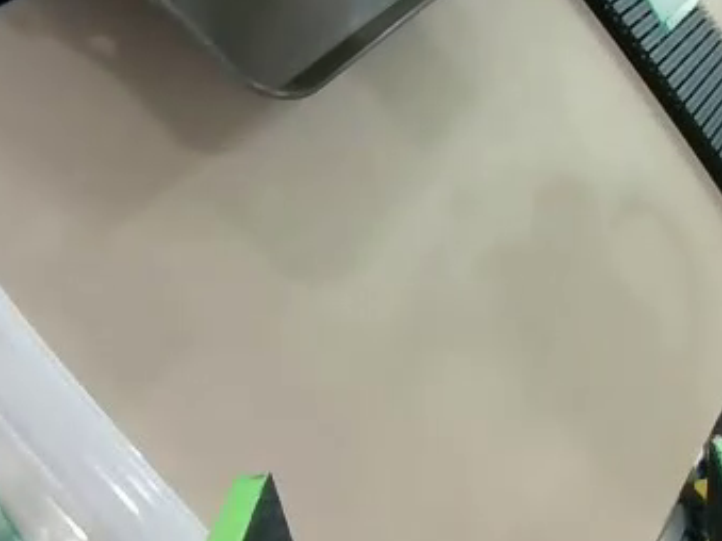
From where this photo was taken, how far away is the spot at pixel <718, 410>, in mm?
656 mm
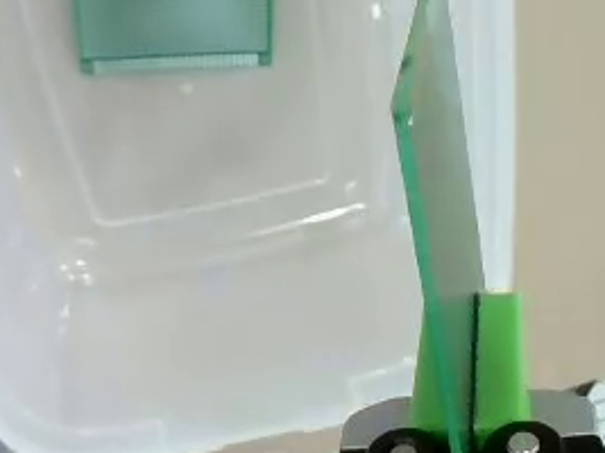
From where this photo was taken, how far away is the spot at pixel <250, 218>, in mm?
396 mm
